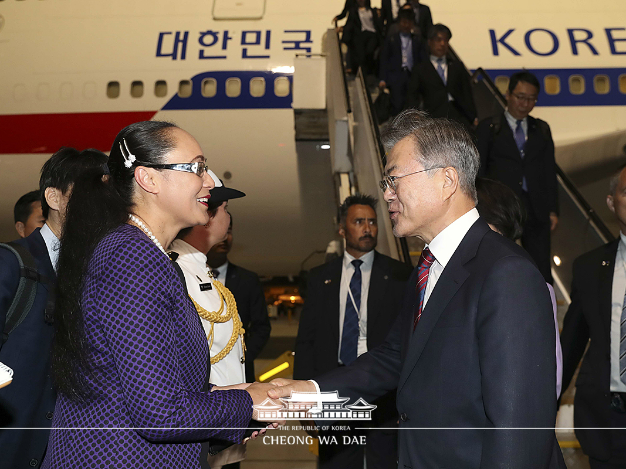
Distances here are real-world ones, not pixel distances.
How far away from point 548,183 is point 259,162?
419 cm

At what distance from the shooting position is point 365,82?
5.53 m

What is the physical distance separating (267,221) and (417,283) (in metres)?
6.30

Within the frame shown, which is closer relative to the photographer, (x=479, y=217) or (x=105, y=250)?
(x=105, y=250)

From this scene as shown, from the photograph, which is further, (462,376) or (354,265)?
(354,265)

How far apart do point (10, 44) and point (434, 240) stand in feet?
26.9

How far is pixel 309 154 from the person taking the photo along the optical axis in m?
7.65

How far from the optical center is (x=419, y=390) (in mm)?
1481

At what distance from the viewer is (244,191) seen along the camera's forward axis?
7.81 meters

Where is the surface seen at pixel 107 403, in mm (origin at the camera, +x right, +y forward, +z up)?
(-467, 1318, -382)

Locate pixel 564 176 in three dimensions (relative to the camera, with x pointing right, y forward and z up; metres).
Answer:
(2.36, 5.44, 0.54)

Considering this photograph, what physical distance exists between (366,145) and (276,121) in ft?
9.68

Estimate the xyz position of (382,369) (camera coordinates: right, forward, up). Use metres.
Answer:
(0.23, 1.90, -0.44)

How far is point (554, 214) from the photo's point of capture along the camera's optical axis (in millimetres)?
4246

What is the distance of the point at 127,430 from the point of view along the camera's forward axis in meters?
1.31

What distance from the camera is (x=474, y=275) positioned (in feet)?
4.72

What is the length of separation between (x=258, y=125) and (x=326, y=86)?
44.4 inches

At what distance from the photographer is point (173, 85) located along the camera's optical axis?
767 cm

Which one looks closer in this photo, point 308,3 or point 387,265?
point 387,265

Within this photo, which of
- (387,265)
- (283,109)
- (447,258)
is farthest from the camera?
(283,109)

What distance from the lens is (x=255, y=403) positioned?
4.95ft

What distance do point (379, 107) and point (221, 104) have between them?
278 centimetres

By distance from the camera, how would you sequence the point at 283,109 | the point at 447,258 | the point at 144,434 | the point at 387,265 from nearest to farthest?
the point at 144,434 < the point at 447,258 < the point at 387,265 < the point at 283,109
